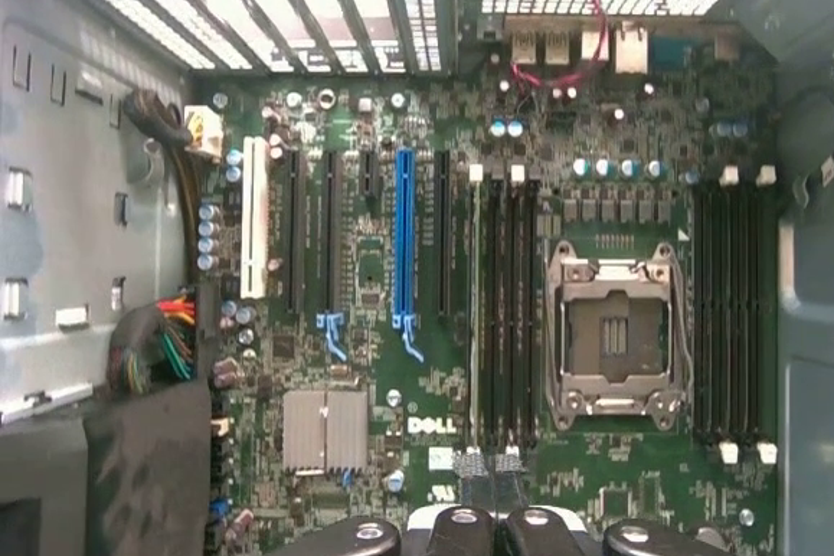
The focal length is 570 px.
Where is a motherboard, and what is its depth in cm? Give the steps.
Position in the image: (465, 268)
Edges: (224, 303), (774, 300)
Size in pixels = sqrt((774 - 224)^2 + (303 - 300)^2) = 550 px
True size: about 30.5 cm
Distance = focal length * true size / size in pixels = 570 * 30.5 / 550 = 31.6 cm
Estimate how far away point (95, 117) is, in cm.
24.0
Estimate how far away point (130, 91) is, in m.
0.264
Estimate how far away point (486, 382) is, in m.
0.312
